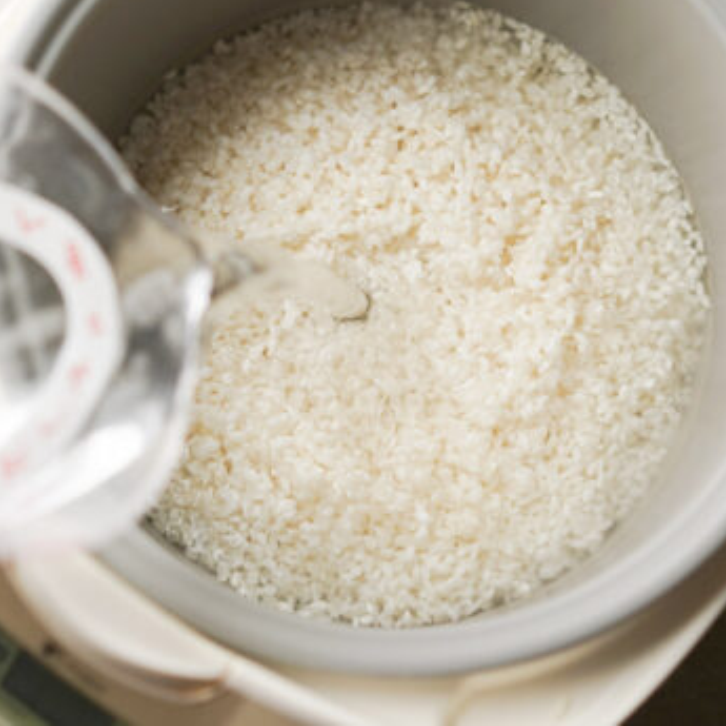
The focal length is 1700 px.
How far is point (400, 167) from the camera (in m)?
0.53
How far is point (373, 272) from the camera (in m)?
0.52
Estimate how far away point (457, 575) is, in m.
0.49
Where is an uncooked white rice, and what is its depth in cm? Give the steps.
Position in the image: (451, 327)
Edge pixels: (417, 7), (430, 621)
Apparent span = sqrt((430 - 417)^2 + (621 - 7)^2) = 614 px
Real span ≈ 18.6 cm
Depth = focal length * real span / apparent span = 1700 * 18.6 / 614 = 51.5 cm
